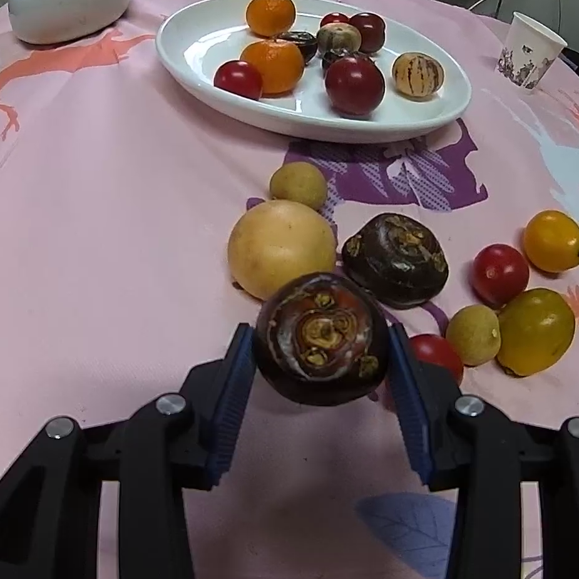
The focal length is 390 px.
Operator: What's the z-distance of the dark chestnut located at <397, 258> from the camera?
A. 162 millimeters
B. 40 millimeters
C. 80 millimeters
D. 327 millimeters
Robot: A
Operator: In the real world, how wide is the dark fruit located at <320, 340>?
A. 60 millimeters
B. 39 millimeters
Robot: B
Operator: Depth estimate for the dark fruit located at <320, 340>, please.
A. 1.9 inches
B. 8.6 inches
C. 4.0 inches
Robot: C
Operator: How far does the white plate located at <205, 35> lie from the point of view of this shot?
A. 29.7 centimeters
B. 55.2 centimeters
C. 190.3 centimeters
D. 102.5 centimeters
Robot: A
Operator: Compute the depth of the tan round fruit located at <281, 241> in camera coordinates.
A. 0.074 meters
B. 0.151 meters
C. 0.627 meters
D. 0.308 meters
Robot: B
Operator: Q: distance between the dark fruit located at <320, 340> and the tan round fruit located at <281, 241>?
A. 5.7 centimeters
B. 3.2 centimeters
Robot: A
